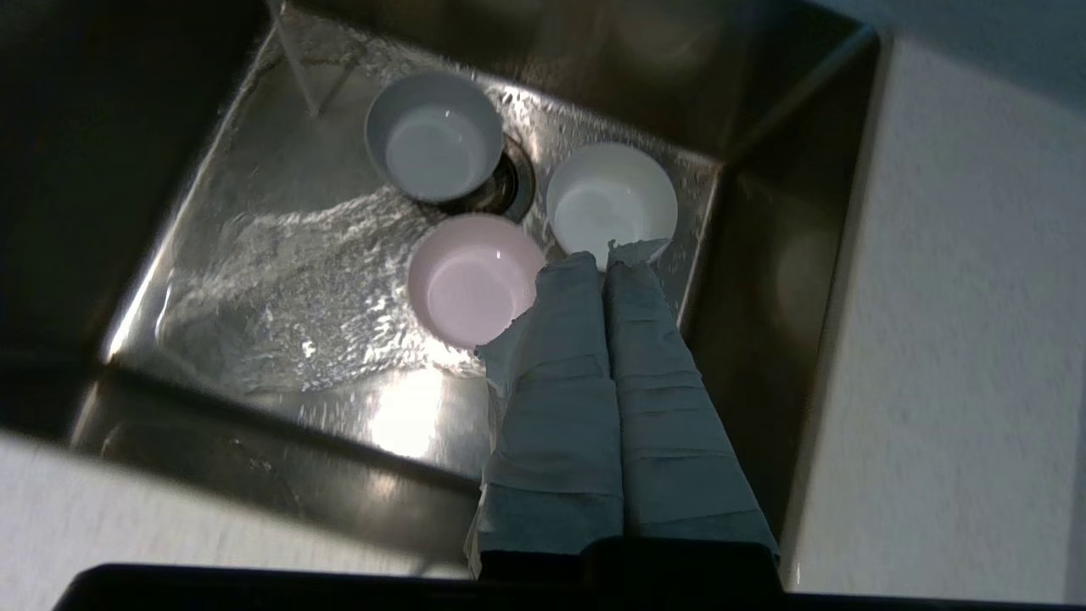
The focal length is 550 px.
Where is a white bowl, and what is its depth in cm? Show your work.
Position in the image: (612, 202)
Endpoints: (551, 225), (668, 175)
Size in the image = √((668 - 551)² + (225 - 175)²) = 127 px
True size ≈ 11.9 cm
Depth = focal length · true size / size in the image = 550 · 11.9 / 127 = 51.5 cm
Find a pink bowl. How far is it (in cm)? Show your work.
Position in the image: (473, 280)
Endpoints: (423, 325), (521, 227)
Size in the image = √((521 - 423)² + (325 - 227)²) = 139 px
True size ≈ 12.4 cm
Depth = focal length · true size / size in the image = 550 · 12.4 / 139 = 49.1 cm
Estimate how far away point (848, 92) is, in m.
0.380
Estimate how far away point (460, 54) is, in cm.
52.2
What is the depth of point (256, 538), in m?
0.243
